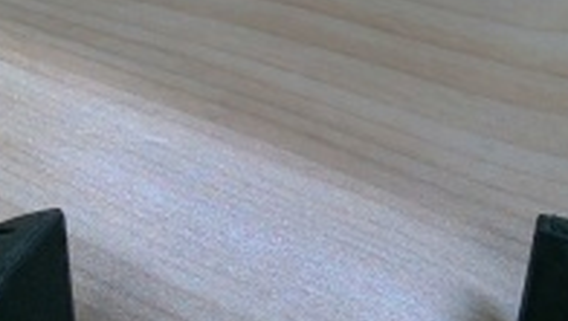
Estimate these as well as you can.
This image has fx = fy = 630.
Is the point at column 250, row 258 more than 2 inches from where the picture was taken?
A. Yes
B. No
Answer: A
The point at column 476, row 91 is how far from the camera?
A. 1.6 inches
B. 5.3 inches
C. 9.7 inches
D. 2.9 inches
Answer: B
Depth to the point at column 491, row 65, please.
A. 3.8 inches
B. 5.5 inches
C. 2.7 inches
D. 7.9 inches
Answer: B
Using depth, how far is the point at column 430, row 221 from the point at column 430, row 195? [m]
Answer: 0.006 metres.
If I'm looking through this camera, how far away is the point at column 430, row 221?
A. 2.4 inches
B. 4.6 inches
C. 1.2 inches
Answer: B
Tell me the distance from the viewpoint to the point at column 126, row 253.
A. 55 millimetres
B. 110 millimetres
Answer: B
